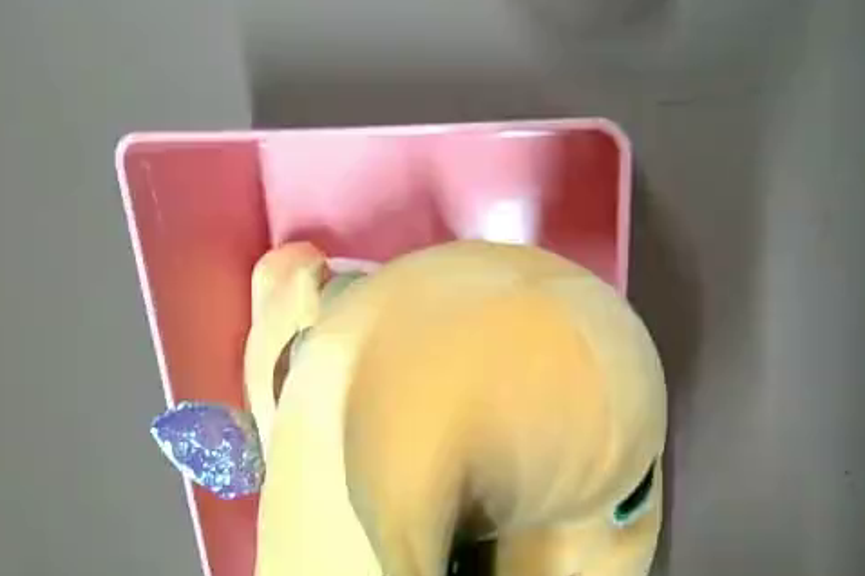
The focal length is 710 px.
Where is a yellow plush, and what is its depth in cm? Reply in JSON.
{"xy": [469, 393], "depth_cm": 13.2}
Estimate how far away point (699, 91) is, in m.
0.353
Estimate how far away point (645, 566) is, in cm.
16.6
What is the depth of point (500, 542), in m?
0.142
